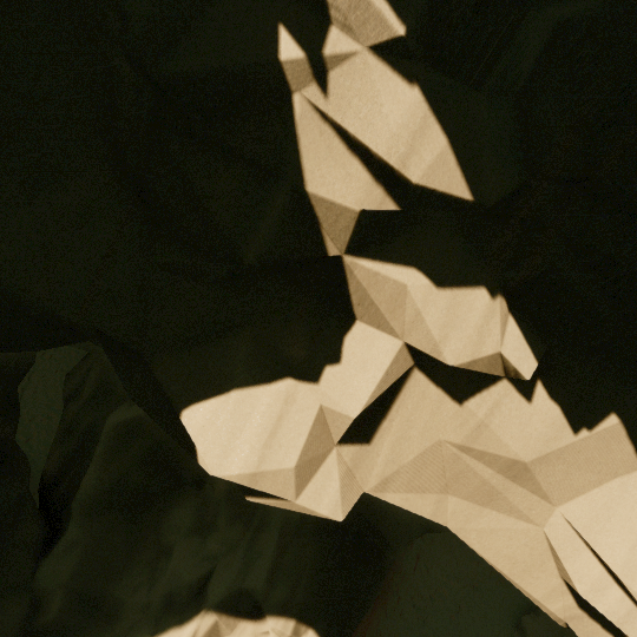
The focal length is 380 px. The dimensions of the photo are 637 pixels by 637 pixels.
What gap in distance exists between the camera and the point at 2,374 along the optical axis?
27.3 feet

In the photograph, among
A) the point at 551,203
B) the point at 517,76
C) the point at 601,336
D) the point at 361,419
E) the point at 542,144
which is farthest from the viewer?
the point at 361,419

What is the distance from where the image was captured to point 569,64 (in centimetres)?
261

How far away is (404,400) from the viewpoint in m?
4.07

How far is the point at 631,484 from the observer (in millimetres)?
4119

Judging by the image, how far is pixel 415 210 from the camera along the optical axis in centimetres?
329

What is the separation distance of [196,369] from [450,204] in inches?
114

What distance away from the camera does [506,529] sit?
15.1ft

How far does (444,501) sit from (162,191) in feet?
15.3

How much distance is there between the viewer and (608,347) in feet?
11.4

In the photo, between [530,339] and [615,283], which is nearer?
[615,283]

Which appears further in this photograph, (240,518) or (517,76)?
(240,518)

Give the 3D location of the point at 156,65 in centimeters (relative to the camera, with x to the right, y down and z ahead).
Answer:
(-122, -191, 278)

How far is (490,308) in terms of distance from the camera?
11.4ft

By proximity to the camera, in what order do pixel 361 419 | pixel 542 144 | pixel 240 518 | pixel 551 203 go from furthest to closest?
pixel 240 518, pixel 361 419, pixel 551 203, pixel 542 144

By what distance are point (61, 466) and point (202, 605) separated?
16.1ft

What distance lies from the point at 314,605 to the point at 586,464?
10008 millimetres

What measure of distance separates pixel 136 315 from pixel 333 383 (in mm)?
2140

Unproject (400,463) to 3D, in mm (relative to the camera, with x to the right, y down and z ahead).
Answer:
(941, 1628, 4357)

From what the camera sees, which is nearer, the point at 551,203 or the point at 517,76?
the point at 517,76

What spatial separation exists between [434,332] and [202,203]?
2.40 m

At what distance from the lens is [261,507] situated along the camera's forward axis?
411 inches

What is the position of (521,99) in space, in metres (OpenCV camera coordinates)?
(1.55, -1.67, 2.73)
